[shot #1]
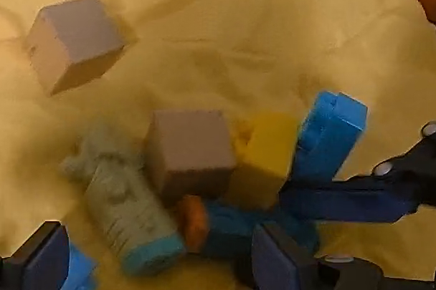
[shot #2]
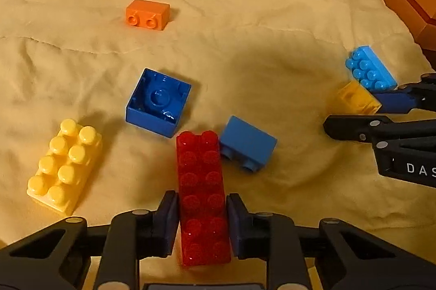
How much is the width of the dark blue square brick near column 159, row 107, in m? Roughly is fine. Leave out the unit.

0.03

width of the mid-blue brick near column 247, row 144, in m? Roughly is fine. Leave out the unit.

0.03

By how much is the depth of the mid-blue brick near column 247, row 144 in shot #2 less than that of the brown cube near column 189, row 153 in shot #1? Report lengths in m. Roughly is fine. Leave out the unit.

0.03

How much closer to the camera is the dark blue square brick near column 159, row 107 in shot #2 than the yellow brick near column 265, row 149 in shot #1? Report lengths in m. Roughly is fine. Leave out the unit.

0.03

